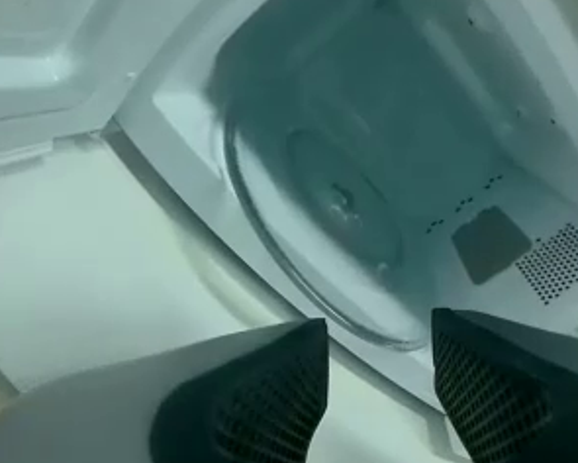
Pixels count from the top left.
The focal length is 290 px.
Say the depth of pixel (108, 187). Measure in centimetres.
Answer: 17.1
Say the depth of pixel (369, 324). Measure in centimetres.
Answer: 19.8
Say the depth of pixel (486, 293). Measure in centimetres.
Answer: 23.2
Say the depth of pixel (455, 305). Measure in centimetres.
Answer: 25.5
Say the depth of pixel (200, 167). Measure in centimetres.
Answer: 16.5
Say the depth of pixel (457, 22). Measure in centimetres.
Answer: 19.9
